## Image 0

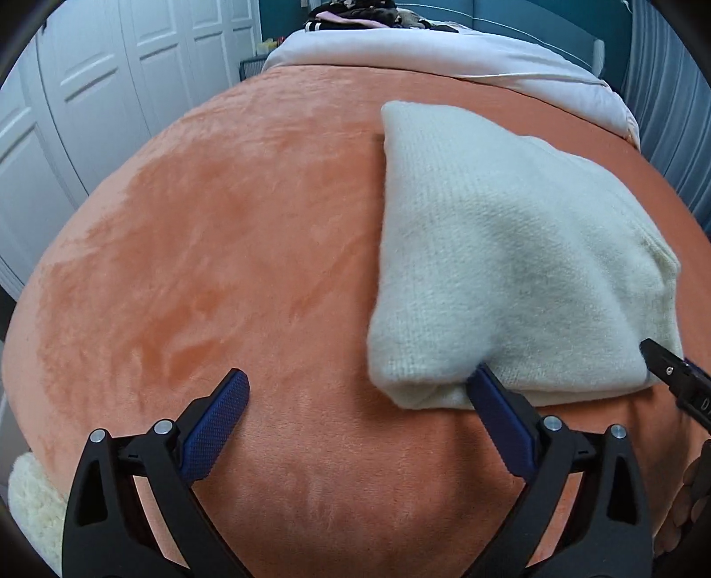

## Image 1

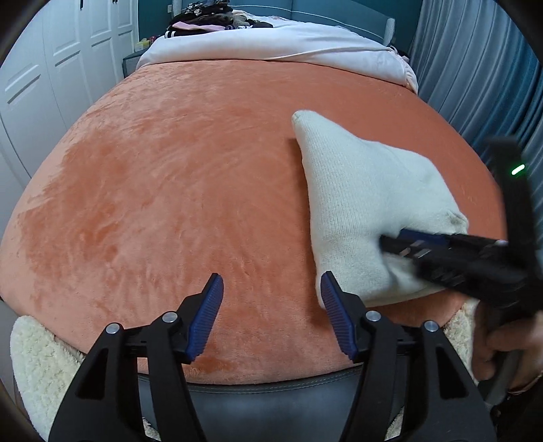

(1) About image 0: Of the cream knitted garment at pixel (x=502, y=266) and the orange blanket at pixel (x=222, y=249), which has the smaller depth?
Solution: the cream knitted garment
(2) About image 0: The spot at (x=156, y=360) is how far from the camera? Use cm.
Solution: around 11.6 centimeters
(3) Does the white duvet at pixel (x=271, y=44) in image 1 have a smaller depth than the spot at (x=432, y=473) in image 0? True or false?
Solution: false
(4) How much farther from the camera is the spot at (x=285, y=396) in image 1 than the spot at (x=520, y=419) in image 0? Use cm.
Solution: 8.1 centimeters
